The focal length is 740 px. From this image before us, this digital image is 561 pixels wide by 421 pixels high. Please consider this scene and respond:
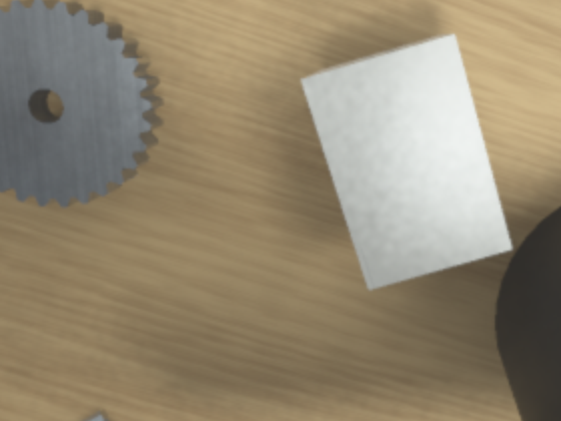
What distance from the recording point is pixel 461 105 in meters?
0.137

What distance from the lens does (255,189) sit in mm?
193

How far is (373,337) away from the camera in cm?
19.7

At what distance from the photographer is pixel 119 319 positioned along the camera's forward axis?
0.207 metres

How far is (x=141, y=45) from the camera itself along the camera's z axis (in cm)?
18.9
